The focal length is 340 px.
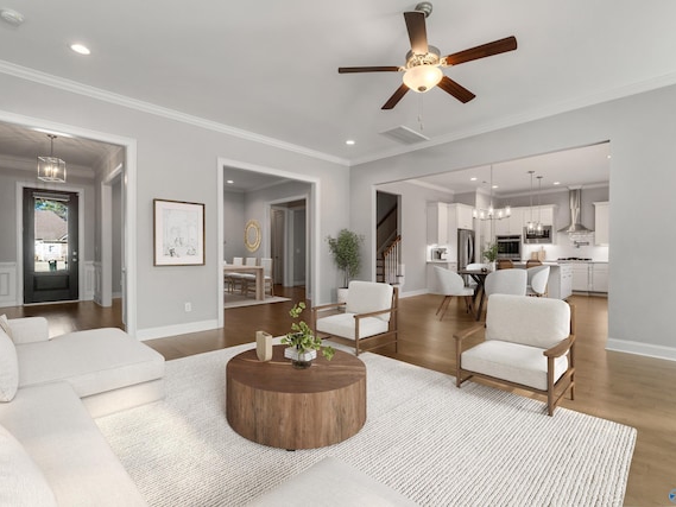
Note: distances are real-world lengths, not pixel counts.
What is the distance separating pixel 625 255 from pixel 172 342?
5.49 m

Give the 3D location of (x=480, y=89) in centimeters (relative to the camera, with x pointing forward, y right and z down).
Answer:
(394, 165, -190)

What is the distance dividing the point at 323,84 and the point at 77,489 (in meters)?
3.87

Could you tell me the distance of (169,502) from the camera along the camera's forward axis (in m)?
1.59

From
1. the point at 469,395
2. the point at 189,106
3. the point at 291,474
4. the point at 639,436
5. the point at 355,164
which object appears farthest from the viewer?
the point at 355,164

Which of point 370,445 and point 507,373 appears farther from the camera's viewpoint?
point 507,373

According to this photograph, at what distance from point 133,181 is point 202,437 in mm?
3464

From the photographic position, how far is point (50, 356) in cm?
233

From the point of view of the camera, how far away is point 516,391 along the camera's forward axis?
284 centimetres

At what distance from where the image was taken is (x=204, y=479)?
175 cm

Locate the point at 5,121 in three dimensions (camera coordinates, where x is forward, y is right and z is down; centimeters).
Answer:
(352, -344, -136)

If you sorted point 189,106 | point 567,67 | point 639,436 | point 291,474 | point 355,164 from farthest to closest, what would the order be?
1. point 355,164
2. point 189,106
3. point 567,67
4. point 639,436
5. point 291,474

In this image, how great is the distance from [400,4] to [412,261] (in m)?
6.73

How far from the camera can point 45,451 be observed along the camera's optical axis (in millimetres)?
1275

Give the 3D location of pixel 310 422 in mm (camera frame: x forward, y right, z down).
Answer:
(1979, -159, 982)

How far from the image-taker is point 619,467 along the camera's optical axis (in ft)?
6.06

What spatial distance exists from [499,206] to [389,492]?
1082 cm

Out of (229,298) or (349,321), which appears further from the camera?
(229,298)

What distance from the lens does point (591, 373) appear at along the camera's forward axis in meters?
3.26

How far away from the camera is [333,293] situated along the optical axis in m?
6.85

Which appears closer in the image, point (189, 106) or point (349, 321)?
point (349, 321)

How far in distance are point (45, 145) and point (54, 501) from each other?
24.0 ft

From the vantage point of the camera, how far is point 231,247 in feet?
33.9
